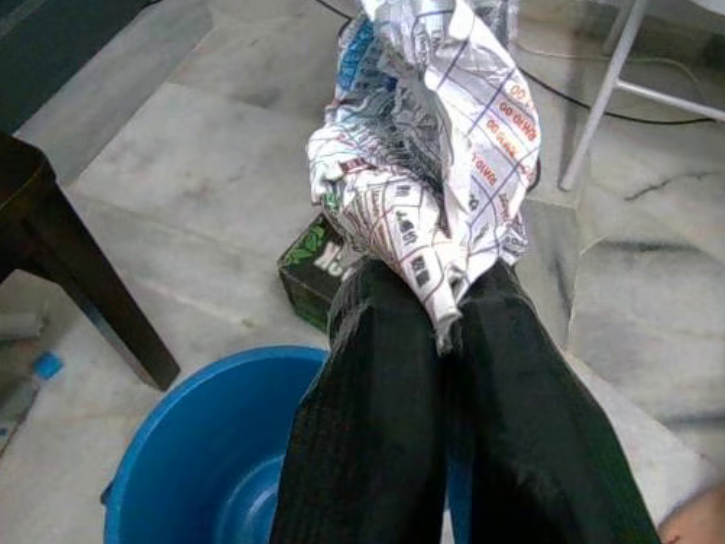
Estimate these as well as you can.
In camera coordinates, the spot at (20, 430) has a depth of 29.9in.
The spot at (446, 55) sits 3.0in from the camera.
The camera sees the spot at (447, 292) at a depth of 2.7in.
